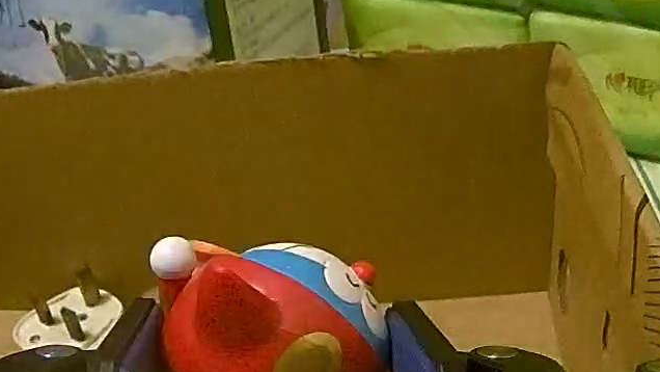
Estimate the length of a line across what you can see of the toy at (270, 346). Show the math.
Actual size ≈ 3.7 cm
Opposite edges: (163, 362), (386, 329)
Size in pixels = √((386 − 163)² + (362 − 329)²) = 225 px
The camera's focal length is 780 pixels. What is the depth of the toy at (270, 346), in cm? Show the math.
Distance = focal length × actual size ÷ size in pixels = 780 × 3.7 ÷ 225 = 12.8 cm
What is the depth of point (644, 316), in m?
0.175
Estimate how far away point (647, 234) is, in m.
0.181
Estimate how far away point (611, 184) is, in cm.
20.9
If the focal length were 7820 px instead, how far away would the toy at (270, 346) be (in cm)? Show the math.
Distance = focal length × actual size ÷ size in pixels = 7820 × 3.7 ÷ 225 = 128.6 cm
